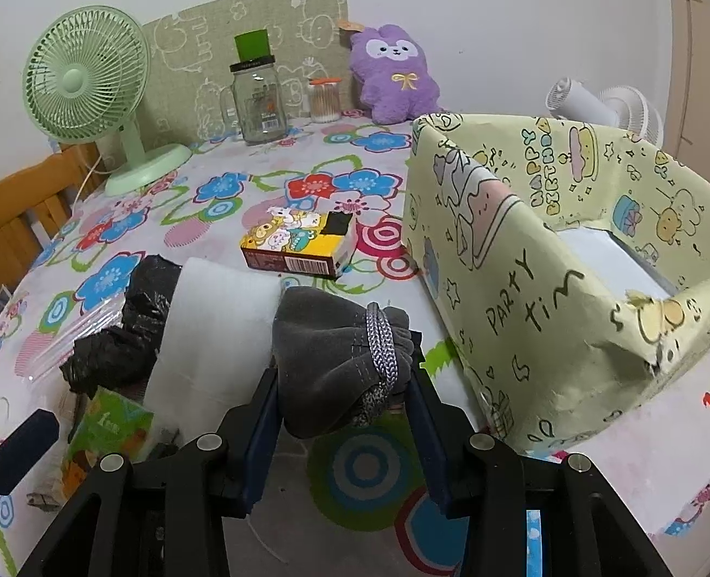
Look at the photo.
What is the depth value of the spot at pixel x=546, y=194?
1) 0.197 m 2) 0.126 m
1)
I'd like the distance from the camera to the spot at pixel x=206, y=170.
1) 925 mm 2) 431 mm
2)
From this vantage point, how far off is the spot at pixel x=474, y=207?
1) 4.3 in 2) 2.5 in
1)
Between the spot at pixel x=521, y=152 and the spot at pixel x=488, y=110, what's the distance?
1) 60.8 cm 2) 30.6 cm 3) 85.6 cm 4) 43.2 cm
1)
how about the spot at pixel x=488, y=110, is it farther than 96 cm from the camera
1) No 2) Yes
1)
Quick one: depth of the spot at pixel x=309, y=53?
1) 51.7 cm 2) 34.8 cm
1)
